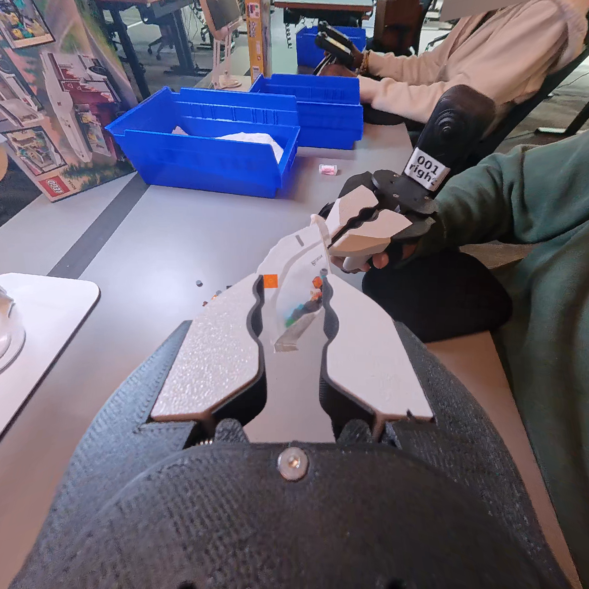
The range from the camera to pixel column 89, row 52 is 38.3 centimetres.
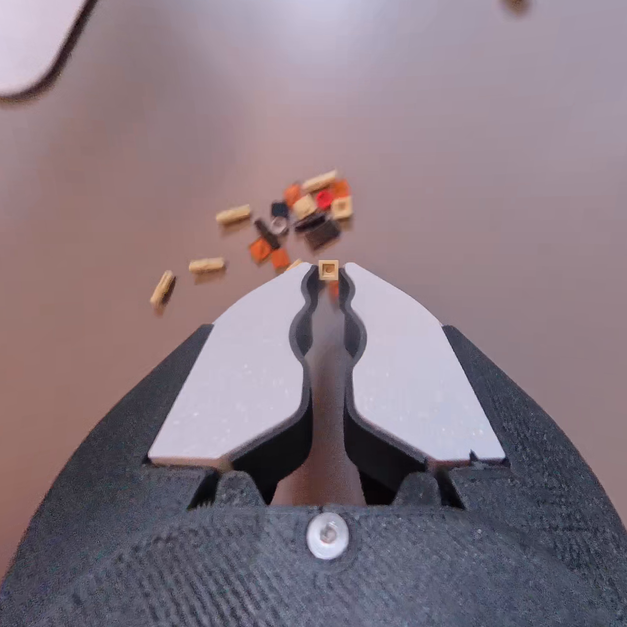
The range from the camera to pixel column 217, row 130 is 16.9 centimetres.
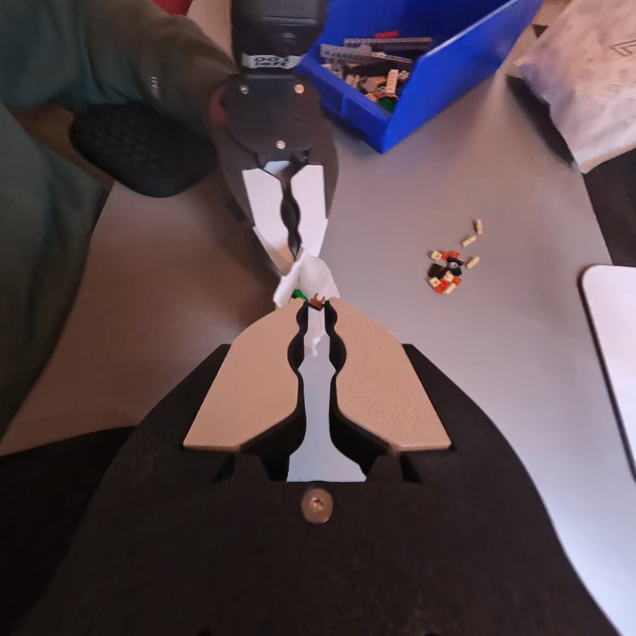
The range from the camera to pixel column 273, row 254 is 21.8 centimetres.
